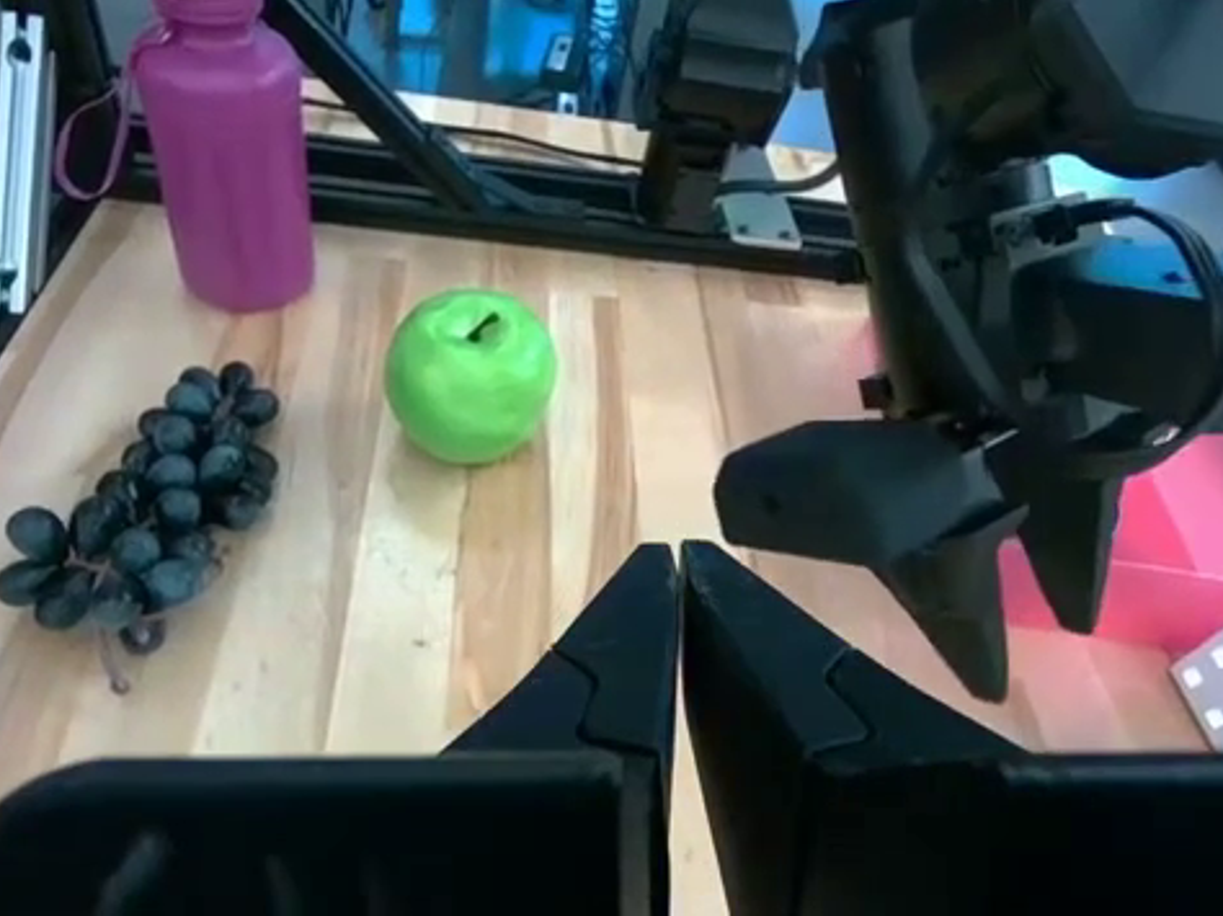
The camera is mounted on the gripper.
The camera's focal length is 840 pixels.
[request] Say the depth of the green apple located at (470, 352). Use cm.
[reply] 37.5 centimeters
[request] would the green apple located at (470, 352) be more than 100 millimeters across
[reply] no
